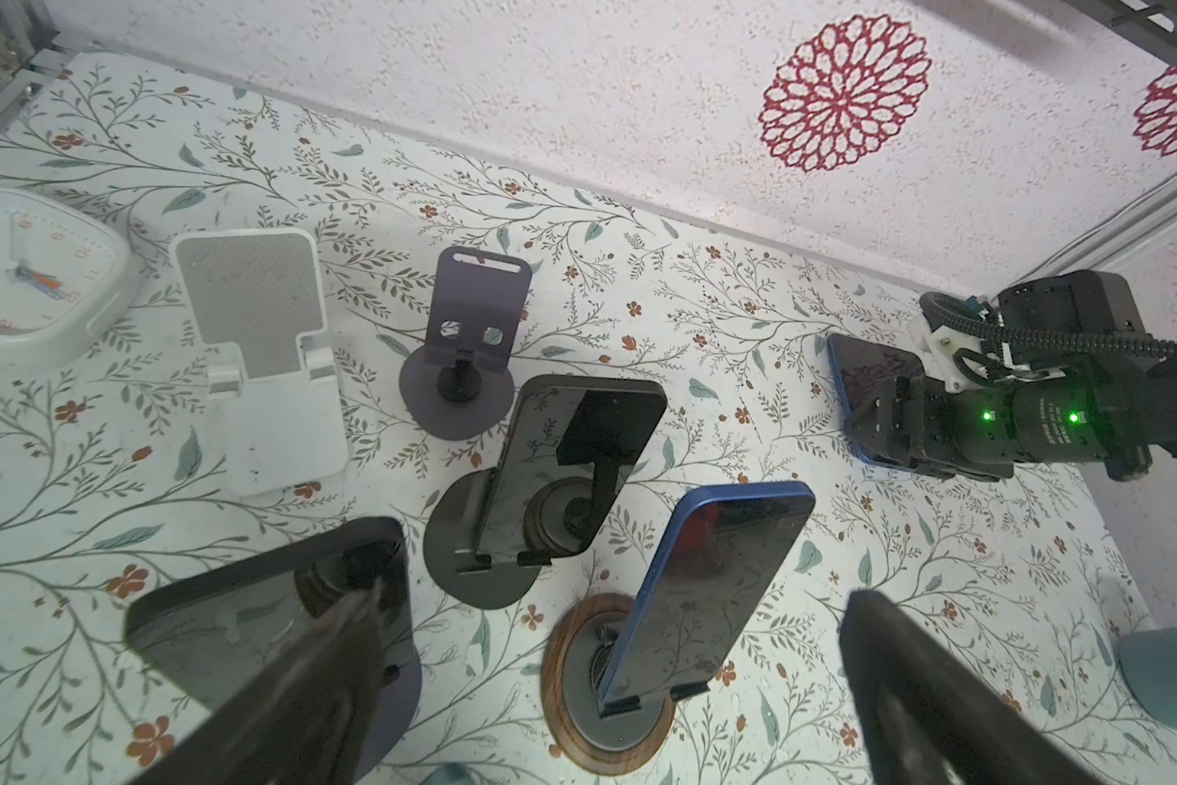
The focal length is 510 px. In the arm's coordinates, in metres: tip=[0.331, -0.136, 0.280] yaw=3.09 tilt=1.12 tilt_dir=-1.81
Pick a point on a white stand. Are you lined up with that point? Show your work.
White stand: pixel (264, 350)
Going straight down, the gripper lands at: (459, 686)
Gap right in the image ≈ -0.146 m
Gap up in the image ≈ 0.151 m
Image right, in the arm's axes = (cos(yaw), sin(yaw)) = (cos(3.09), sin(3.09)) = (-0.999, 0.052)
Image up, in the arm's axes = (-sin(yaw), cos(yaw)) = (-0.052, -0.999)
Move = gap right * image right + gap up * image up = -0.146 * (-0.999, 0.052) + 0.151 * (-0.052, -0.999) = (0.138, -0.158) m
Target = tip + move = (0.331, -0.136) + (0.138, -0.158) = (0.469, -0.294) m
Length of the move = sqrt(0.138^2 + (-0.158)^2) = 0.210 m
Lined up (within 0.02 m)? 0.210 >= 0.02, so no
